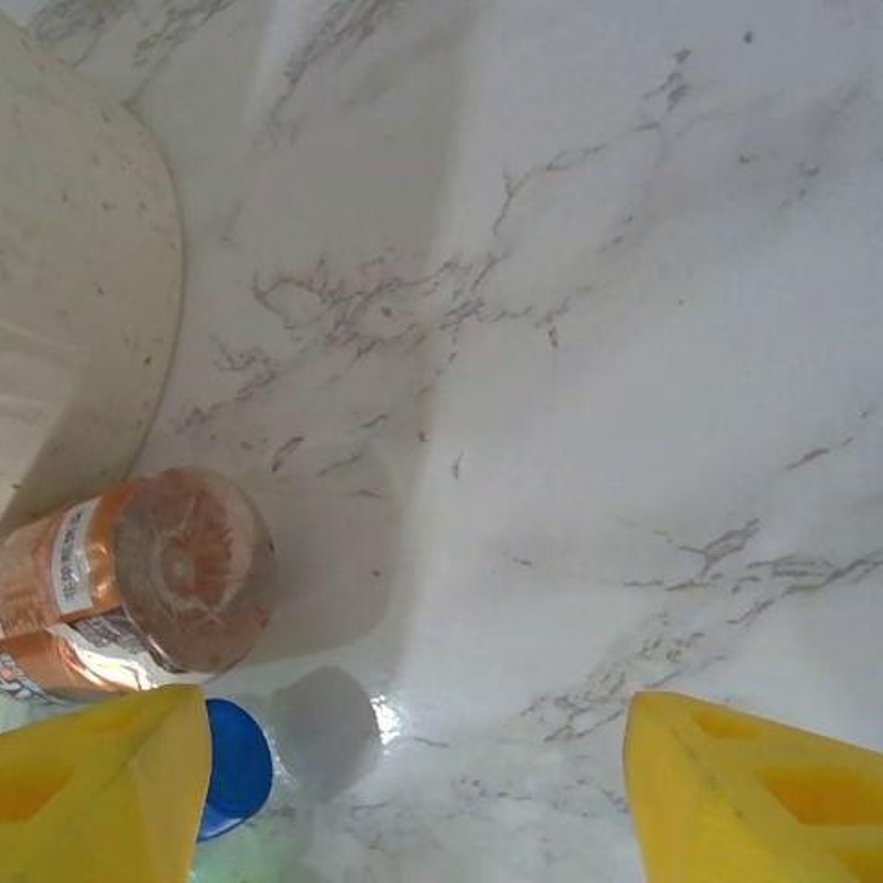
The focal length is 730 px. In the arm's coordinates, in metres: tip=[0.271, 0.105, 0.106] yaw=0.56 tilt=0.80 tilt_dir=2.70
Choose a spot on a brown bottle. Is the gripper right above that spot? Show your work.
Brown bottle: at (142, 587)
Spot straight below the gripper: (610, 671)
Error right in the image ~ -0.095 m
Error up in the image ~ 0.020 m
Image right, in the arm's axes = (cos(yaw), sin(yaw)) = (cos(0.56), sin(0.56)) = (0.847, 0.531)
Image up, in the arm's axes = (-sin(yaw), cos(yaw)) = (-0.531, 0.847)
Move = error right * image right + error up * image up = -0.095 * (0.847, 0.531) + 0.020 * (-0.531, 0.847) = (-0.091, -0.034) m
Goal = tip + move = (0.271, 0.105) + (-0.091, -0.034) = (0.180, 0.071) m
Distance to move = sqrt((-0.091)**2 + (-0.034)**2) = 0.097 m
Lined up (within 0.02 m)? 0.097 >= 0.02, so no
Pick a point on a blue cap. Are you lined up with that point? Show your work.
Blue cap: at (240, 773)
Spot straight below the gripper: (610, 671)
Error right in the image ~ -0.090 m
Error up in the image ~ -0.027 m
Image right, in the arm's axes = (cos(yaw), sin(yaw)) = (cos(0.56), sin(0.56)) = (0.847, 0.531)
Image up, in the arm's axes = (-sin(yaw), cos(yaw)) = (-0.531, 0.847)
Move = error right * image right + error up * image up = -0.090 * (0.847, 0.531) + (-0.027) * (-0.531, 0.847) = (-0.062, -0.071) m
Goal = tip + move = (0.271, 0.105) + (-0.062, -0.071) = (0.209, 0.034) m
Distance to move = sqrt((-0.062)**2 + (-0.071)**2) = 0.094 m
Lined up (within 0.02 m)? 0.094 >= 0.02, so no
